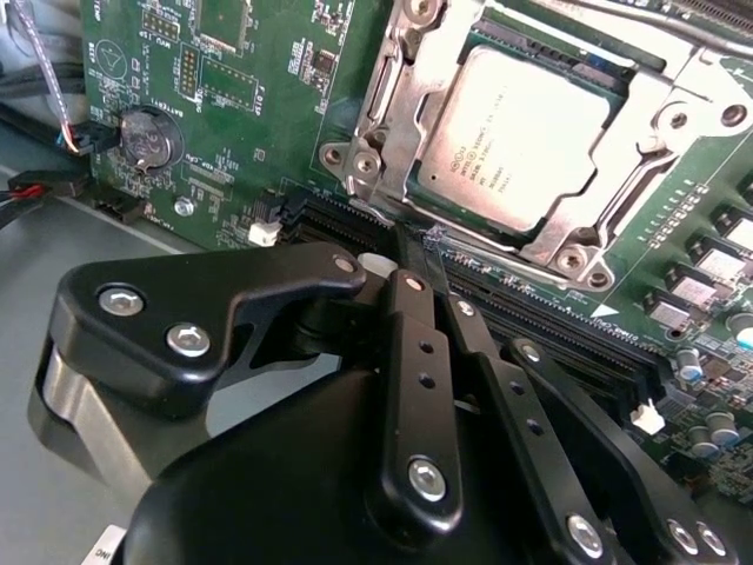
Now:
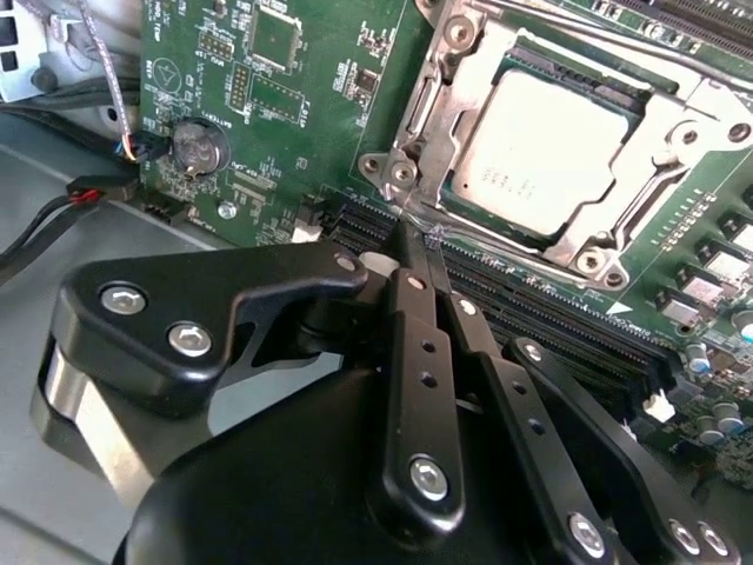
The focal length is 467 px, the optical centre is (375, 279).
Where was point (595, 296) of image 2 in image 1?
[579, 297]
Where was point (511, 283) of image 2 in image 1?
[487, 283]
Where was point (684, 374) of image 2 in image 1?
[674, 383]
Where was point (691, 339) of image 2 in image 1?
[682, 344]
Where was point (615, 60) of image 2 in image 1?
[595, 34]
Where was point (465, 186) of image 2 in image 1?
[433, 178]
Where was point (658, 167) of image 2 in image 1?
[644, 155]
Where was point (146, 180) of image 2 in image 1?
[98, 175]
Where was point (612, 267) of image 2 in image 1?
[595, 266]
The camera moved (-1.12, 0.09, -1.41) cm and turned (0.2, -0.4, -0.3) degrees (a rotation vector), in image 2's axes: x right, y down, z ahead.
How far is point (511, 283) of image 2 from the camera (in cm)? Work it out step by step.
In image 1: (487, 283)
Lens distortion: small
Without the rotation = (487, 283) rotated by (-0.2, 0.4, 0.3) degrees = (490, 285)
Disparity in x = 490 - 511 = -21 px
Pixels from centre = 490 - 375 = 115 px
Depth = (focal length · move right - pixels from centre · move ahead) / disparity = (467 · (-1.12) - 115 · (-1.41)) / (-21) = (-523.04 - (-162.15)) / (-21) = -360.89 / (-21) = 17.2 cm
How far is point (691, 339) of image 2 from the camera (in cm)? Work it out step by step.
In image 1: (682, 344)
Lens distortion: small
Without the rotation = (682, 344) rotated by (-0.2, 0.4, 0.3) degrees = (686, 348)
Disparity in y = 348 - 339 = 9 px, too small to triangulate
Depth by eye ≈ 16.6 cm
